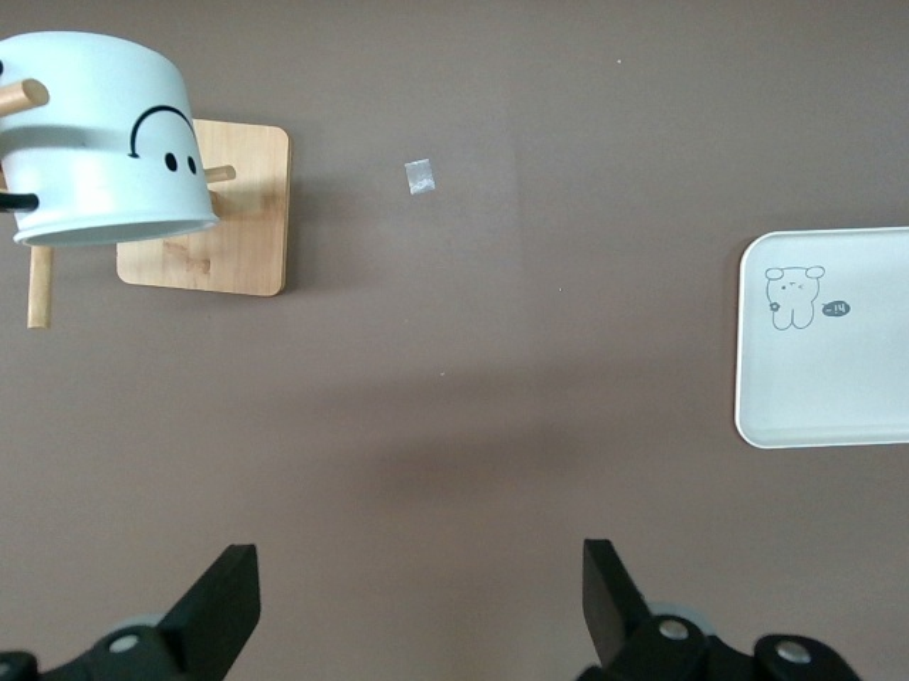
If the image were spun a whole turn in its own plane, would the small pale scrap at (421,180) lie to the right or left of the white smiley-faced cup at (108,159)?
=> Right
If the white smiley-faced cup at (108,159) were put where the small pale scrap at (421,180) is and the small pale scrap at (421,180) where the white smiley-faced cup at (108,159) is, would the small pale scrap at (421,180) be moving away from the camera?
=> No
As a diptych made by cutting this image in two, which panel shows the wooden peg at (23,95), right or left?
=> Left
If the white smiley-faced cup at (108,159) were nudged toward the picture's centre line, which way would it travel, left or right?
=> Right
Going by the picture, should the wooden peg at (23,95) be shifted left or right to make it more off-centre?
=> Left
Assuming the white smiley-faced cup at (108,159) and the small pale scrap at (421,180) were identical in real size, which would cover fewer pixels, the white smiley-faced cup at (108,159) or the small pale scrap at (421,180)?
=> The small pale scrap
